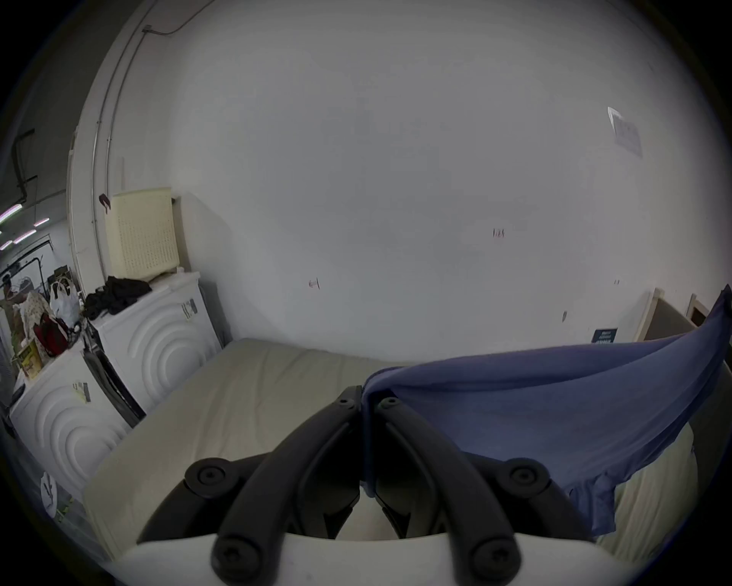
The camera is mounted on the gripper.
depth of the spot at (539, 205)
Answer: 505 mm
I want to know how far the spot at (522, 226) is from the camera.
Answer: 547 mm
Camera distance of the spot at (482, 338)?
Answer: 715 mm
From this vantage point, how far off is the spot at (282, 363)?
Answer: 764 mm
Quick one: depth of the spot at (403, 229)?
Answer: 659 mm
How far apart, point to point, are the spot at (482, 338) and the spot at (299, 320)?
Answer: 743 mm
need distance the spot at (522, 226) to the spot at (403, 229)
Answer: 389 mm
